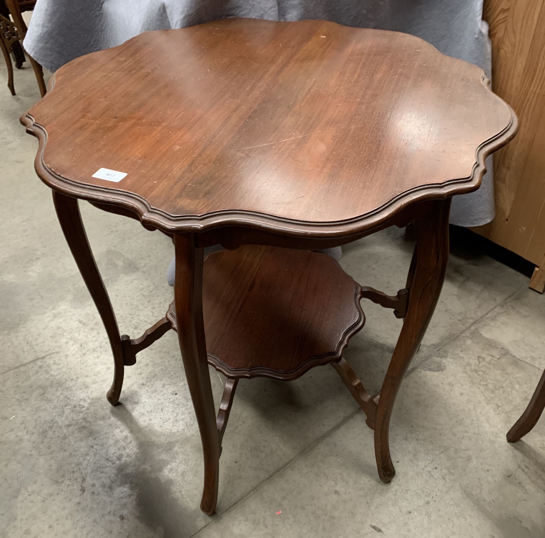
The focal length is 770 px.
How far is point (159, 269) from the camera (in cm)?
188.1
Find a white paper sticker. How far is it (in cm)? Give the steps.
Pixel: (109, 175)
Opposite edges: (93, 173), (125, 176)
Apparent size = √((125 − 93)² + (176 − 173)²) = 32 px
Real size ≈ 4.2 cm
Distance = focal length × real size ÷ apparent size = 770 × 4.2 ÷ 32 = 101.1 cm
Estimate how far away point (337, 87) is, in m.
1.22
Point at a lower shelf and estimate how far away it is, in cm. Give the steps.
Pixel: (276, 312)
Opposite edges: (167, 313), (361, 310)
Apparent size = √((361 − 167)² + (313 − 310)²) = 194 px
Real size ≈ 36.4 cm
Distance = focal length × real size ÷ apparent size = 770 × 36.4 ÷ 194 = 144.5 cm
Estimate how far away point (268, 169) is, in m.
1.04
